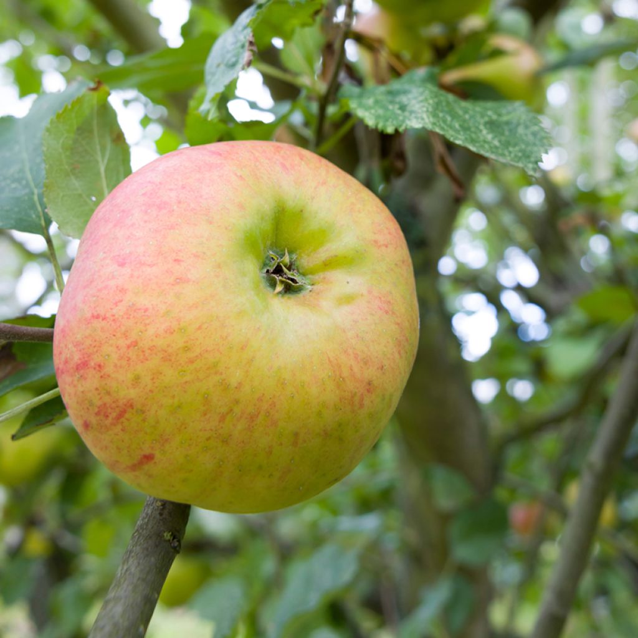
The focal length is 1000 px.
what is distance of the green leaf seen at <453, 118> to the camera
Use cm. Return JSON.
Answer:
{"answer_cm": 26.7}
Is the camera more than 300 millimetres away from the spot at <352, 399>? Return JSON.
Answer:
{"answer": false}
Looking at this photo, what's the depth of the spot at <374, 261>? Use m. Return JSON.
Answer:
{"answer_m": 0.252}
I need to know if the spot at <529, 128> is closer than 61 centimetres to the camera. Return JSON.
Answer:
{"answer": true}
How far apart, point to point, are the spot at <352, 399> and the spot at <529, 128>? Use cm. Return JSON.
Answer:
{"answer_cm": 9.5}
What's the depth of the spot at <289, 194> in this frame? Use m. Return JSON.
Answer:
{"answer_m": 0.251}
